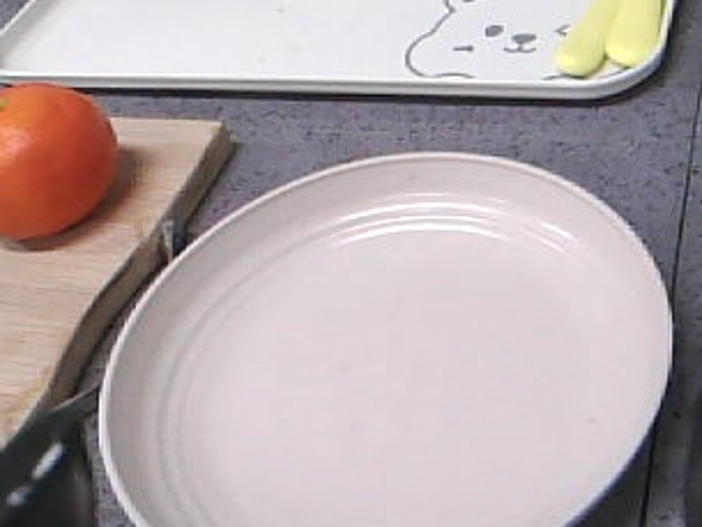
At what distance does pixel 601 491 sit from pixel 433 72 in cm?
26.7

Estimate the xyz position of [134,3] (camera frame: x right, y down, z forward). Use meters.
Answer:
(-0.128, -0.153, 0.662)

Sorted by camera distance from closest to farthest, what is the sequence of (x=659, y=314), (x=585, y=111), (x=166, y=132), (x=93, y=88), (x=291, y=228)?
1. (x=659, y=314)
2. (x=291, y=228)
3. (x=585, y=111)
4. (x=166, y=132)
5. (x=93, y=88)

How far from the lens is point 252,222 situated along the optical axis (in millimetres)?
459

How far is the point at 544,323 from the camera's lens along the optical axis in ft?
1.334

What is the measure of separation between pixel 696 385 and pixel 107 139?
262 mm

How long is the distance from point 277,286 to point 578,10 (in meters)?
0.217

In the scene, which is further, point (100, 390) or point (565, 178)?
point (565, 178)

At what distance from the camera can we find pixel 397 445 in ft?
1.266

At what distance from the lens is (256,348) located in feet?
1.422

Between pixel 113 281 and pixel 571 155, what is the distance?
0.649ft

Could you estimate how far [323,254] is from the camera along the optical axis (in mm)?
461

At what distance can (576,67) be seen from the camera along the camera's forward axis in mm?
505

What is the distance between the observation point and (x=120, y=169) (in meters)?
0.519

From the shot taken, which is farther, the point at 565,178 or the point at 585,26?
the point at 585,26

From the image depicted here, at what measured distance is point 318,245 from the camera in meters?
0.463

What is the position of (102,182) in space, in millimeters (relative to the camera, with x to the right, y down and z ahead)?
(-106, -35, 487)

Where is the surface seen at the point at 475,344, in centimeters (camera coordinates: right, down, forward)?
(4.5, 2.9, 40.9)

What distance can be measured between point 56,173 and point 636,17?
26.9 cm

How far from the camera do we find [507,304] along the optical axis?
418 mm

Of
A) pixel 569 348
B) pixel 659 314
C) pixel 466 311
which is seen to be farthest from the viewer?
pixel 466 311

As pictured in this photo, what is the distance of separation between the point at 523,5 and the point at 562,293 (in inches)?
8.18
